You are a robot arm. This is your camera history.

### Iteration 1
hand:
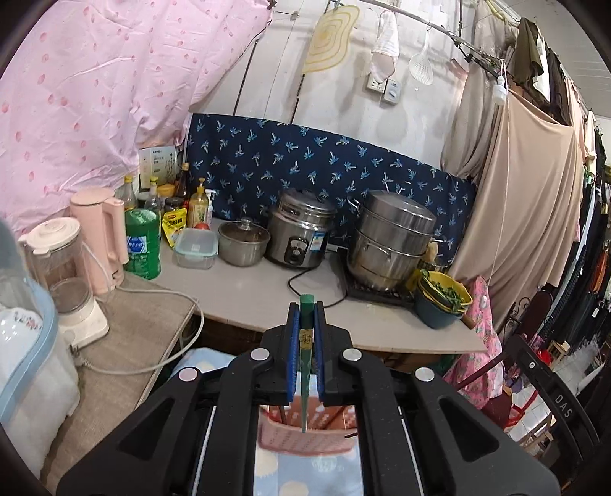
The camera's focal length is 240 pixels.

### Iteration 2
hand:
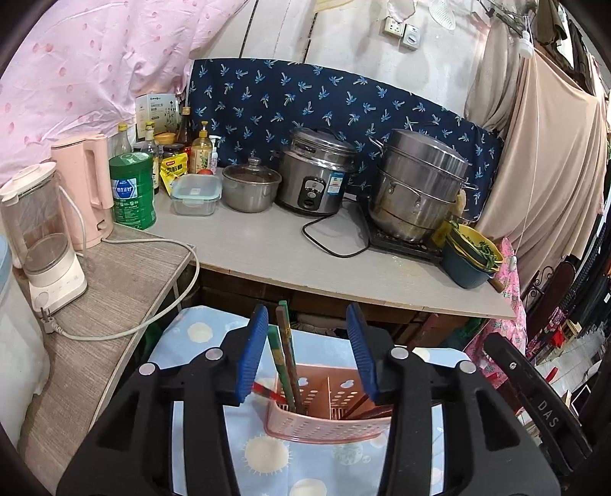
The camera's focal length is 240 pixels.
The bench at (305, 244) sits 63.5 cm from the camera.
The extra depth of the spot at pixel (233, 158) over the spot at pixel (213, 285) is 32.5 cm.
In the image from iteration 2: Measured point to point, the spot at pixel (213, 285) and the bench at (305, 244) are 29.9 cm apart.
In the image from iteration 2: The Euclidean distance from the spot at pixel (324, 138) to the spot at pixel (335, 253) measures 34.6 cm.
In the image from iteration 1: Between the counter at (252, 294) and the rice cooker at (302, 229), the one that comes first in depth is the counter.
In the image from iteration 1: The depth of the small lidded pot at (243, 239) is 76.8 cm.
